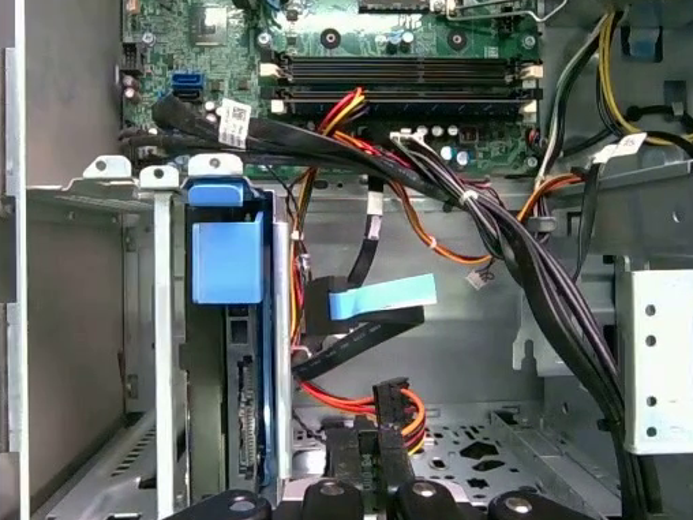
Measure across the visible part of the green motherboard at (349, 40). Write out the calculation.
Physical span ≈ 24.2 cm
Edges: (123, 40), (538, 40)
Span in pixels = 538 - 123 = 415 px
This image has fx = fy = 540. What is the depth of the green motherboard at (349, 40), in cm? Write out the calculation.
Depth = focal length × physical span / span in pixels = 540 × 24.2 / 415 = 31.5 cm
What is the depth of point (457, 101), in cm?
29.4
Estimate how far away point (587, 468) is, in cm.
25.9
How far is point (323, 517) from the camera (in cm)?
9.8
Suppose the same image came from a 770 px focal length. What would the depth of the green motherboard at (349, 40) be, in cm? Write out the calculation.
Depth = focal length × physical span / span in pixels = 770 × 24.2 / 415 = 44.9 cm
